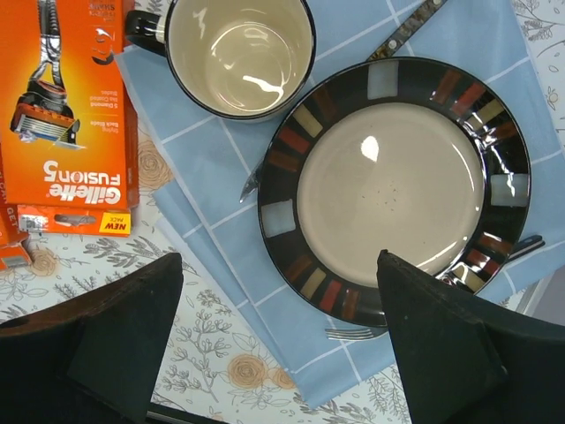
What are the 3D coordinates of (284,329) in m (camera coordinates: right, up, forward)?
(0.002, -0.107, 0.326)

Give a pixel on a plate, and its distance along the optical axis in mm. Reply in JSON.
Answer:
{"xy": [508, 190], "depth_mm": 287}

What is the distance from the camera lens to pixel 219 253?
312mm

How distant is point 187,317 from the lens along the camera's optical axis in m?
0.332

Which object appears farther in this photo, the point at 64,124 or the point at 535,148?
the point at 535,148

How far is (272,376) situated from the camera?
347 millimetres

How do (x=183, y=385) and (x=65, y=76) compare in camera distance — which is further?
(x=183, y=385)

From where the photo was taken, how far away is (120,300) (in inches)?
3.66

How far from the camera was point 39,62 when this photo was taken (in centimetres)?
26.2

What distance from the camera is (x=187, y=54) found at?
0.209m

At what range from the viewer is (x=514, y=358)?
0.201ft

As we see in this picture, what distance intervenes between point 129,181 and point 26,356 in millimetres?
247

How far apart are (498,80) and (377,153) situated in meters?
0.112

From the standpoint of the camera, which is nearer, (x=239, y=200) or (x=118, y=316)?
(x=118, y=316)

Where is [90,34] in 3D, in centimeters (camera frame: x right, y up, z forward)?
(-14.5, 13.6, 25.8)

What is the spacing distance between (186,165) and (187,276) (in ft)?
0.342

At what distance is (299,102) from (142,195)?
159mm

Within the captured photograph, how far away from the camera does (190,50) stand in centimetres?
21.0
